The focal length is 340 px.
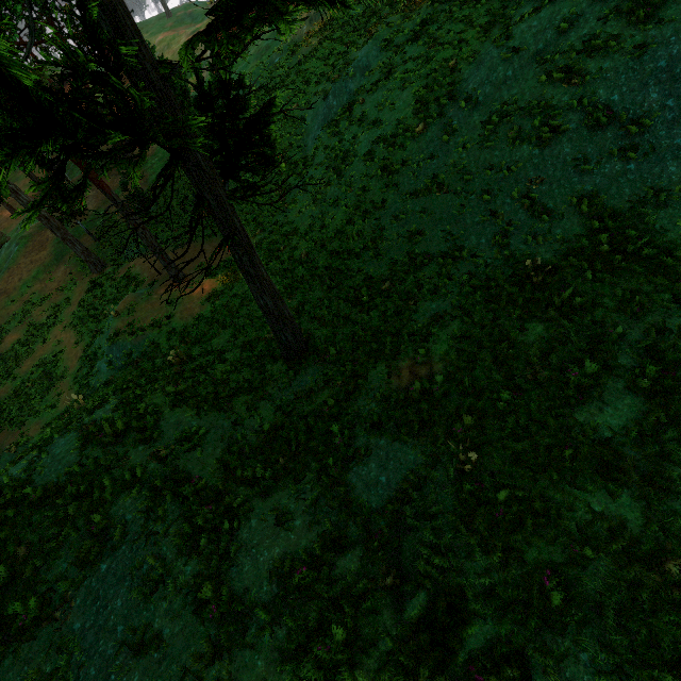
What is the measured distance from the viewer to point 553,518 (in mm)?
5691

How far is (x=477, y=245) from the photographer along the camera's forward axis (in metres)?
11.2

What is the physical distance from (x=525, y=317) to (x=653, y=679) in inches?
262

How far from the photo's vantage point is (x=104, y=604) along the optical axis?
625 cm

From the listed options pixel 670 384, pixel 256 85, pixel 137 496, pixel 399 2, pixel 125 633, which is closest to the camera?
pixel 125 633

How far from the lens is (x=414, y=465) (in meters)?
7.36

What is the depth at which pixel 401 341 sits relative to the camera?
1066 cm

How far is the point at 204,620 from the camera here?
572cm

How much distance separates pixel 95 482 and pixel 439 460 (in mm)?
8073

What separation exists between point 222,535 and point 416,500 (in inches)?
157

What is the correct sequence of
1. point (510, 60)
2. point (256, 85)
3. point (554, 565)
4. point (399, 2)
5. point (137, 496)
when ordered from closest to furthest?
point (554, 565), point (137, 496), point (510, 60), point (399, 2), point (256, 85)

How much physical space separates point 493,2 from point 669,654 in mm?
21464

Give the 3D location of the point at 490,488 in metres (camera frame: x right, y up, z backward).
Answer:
(2.75, -2.73, -6.27)

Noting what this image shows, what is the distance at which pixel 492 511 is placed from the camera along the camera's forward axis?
230 inches

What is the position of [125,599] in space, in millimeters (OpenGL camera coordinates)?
(-3948, -4747, -6238)

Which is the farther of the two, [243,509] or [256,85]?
[256,85]

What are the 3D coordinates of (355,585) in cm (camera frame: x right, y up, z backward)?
(28, -438, -607)

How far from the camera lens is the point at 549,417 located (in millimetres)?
6824

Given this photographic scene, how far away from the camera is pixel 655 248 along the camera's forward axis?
8289 mm

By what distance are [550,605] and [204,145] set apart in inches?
511

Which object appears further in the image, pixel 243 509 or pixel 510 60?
pixel 510 60

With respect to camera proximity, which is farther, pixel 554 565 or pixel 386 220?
pixel 386 220

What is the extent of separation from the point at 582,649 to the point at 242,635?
4960 mm
